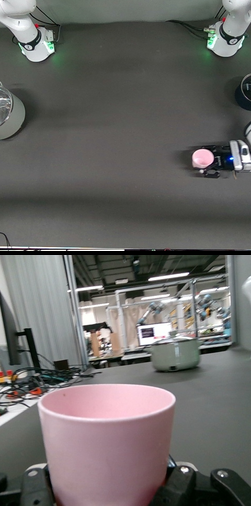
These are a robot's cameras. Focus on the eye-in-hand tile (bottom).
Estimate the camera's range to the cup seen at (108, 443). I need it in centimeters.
7.7cm
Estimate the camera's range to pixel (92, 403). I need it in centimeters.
14.1cm
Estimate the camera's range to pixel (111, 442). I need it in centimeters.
7.7cm
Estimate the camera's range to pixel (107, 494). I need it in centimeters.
8.4cm
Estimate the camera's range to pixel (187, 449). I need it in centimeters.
28.8cm
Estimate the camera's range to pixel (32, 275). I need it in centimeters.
258.0cm
